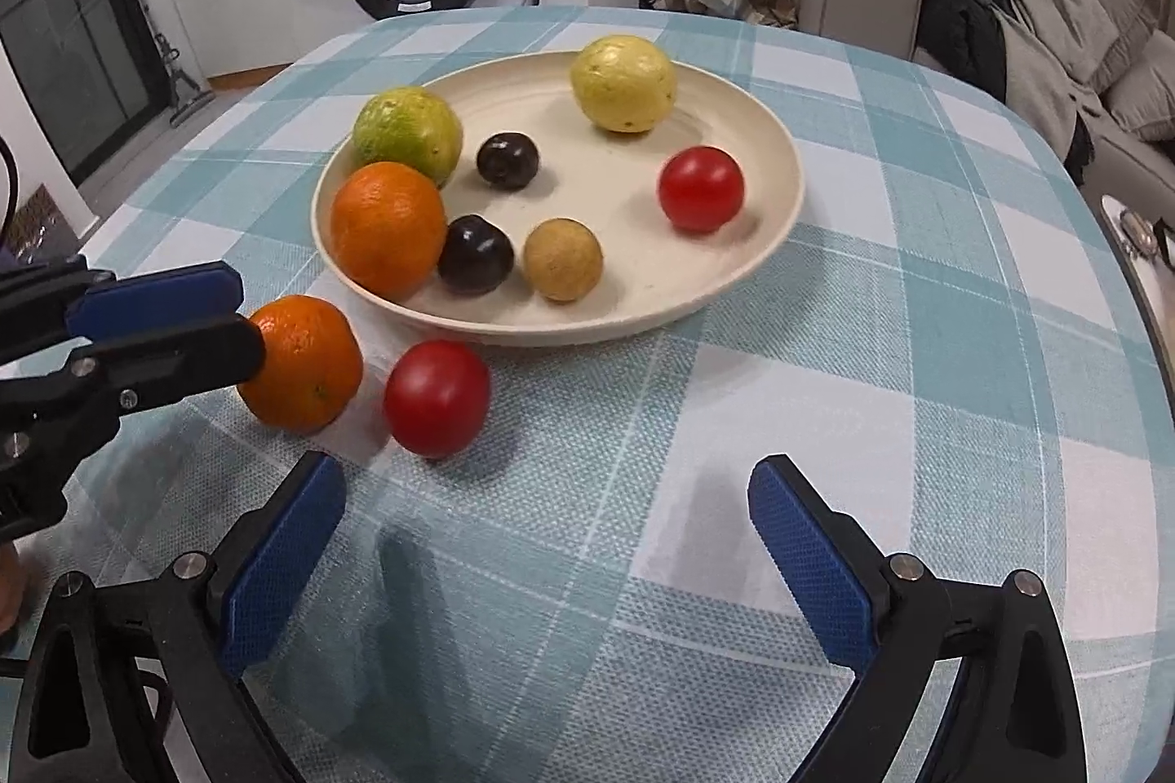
**The tomato at pixel x=438, y=387 less wide than 0.43 inches?**
no

**Estimate depth: the plate. Answer in inches.**
Looking through the camera, the plate is about 8.1 inches away.

**What's the depth to the tomato at pixel x=438, y=387? Answer in inches.**
By my estimate, the tomato at pixel x=438, y=387 is 4.8 inches from the camera.

